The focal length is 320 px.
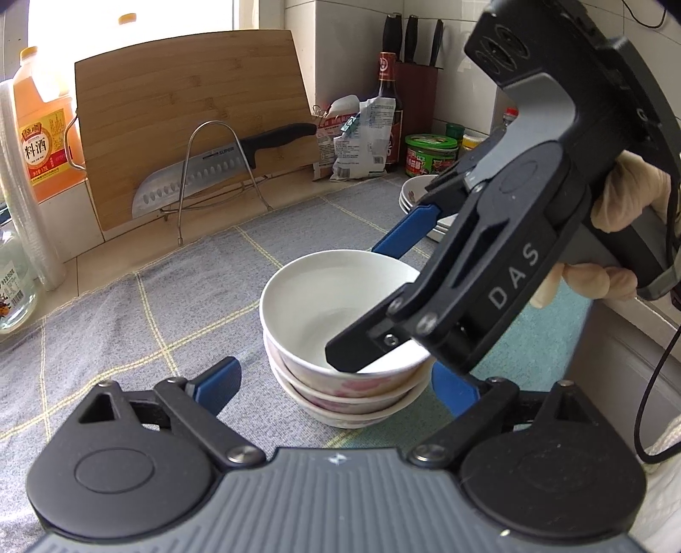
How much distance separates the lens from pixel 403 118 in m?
0.57

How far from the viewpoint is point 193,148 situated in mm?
366

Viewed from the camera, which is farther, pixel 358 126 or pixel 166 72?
pixel 358 126

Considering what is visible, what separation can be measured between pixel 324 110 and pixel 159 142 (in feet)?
1.10

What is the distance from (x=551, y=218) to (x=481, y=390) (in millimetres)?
63

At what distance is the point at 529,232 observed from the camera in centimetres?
7.6

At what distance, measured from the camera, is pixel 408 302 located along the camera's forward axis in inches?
3.84

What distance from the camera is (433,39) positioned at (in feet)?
1.60

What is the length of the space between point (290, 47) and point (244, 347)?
18.75 inches

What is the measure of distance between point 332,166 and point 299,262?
1.308ft

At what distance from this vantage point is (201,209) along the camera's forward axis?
0.46m

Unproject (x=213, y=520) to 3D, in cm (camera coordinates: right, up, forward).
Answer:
(-1.9, -3.7, 3.7)

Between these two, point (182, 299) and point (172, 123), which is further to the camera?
point (172, 123)

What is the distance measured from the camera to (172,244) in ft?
1.29

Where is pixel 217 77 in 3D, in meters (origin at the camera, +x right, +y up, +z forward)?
(-0.173, 0.301, 0.364)

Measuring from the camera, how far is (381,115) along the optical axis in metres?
0.51

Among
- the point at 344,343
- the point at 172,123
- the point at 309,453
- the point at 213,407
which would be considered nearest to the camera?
the point at 309,453

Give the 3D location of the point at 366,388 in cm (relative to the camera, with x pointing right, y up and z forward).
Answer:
(1.4, -5.1, 15.1)

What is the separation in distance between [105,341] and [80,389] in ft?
0.19

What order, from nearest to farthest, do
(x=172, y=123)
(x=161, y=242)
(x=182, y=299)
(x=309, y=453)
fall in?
(x=309, y=453) → (x=182, y=299) → (x=172, y=123) → (x=161, y=242)

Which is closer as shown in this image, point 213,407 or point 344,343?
point 213,407

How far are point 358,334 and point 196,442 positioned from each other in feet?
0.25

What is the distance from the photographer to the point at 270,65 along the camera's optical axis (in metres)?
0.41
